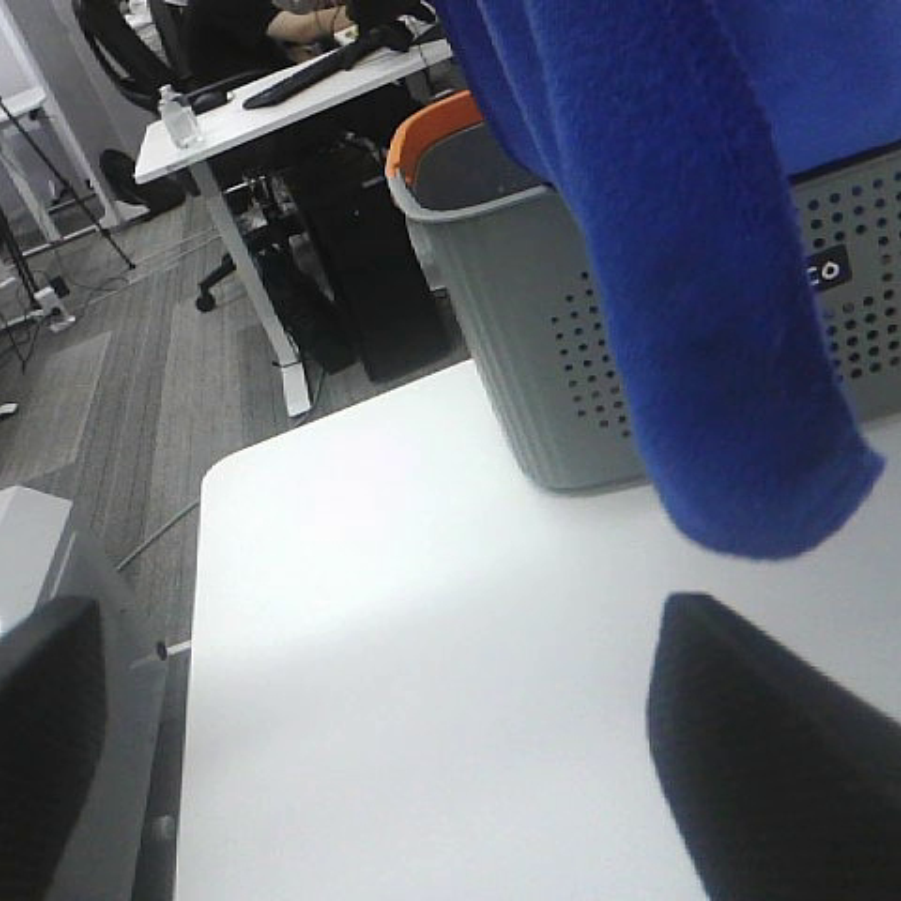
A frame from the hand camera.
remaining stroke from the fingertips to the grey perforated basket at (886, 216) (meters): 0.342
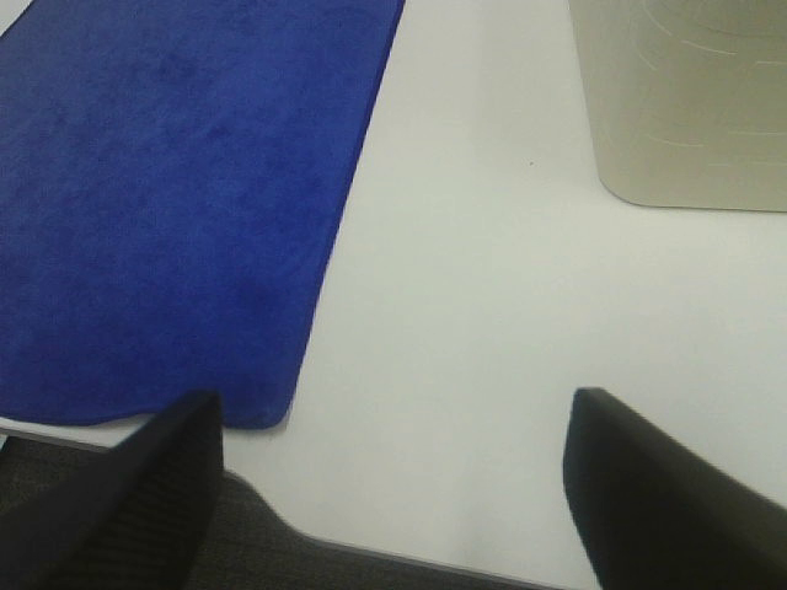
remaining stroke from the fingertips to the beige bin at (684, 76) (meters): 0.232
